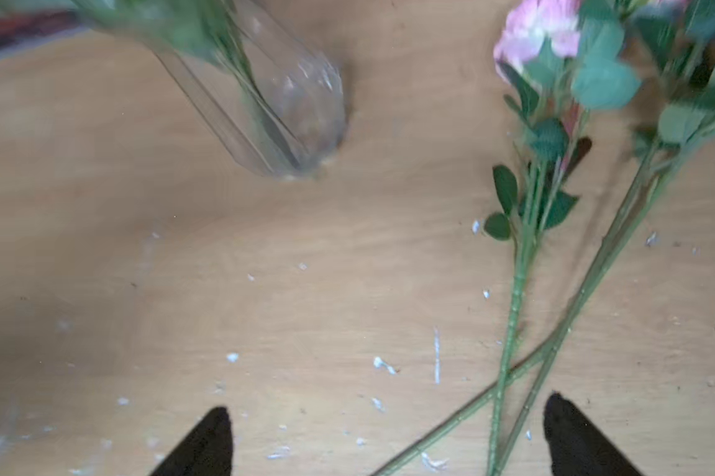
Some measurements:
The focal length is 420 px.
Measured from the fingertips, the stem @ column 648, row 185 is 259 mm away.
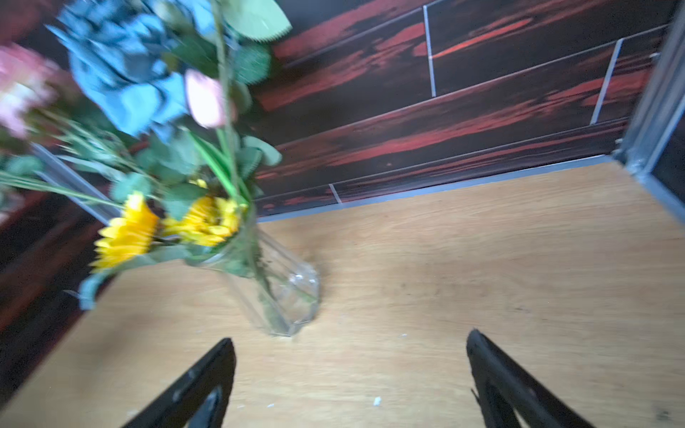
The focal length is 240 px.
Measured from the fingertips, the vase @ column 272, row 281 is 253 mm away.
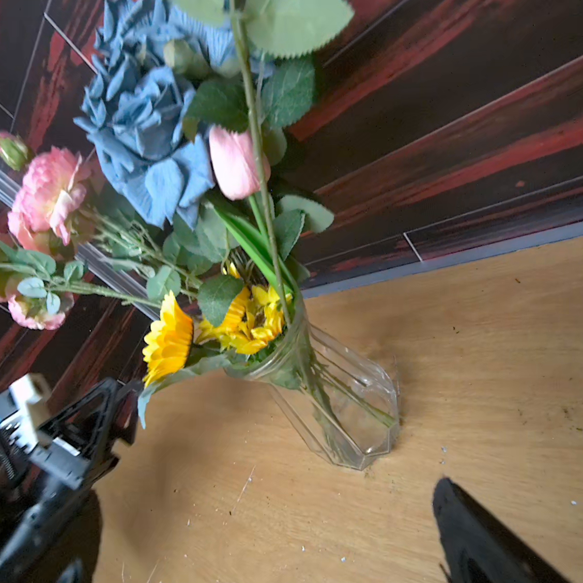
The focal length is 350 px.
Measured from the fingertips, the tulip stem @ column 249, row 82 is 186 mm away.
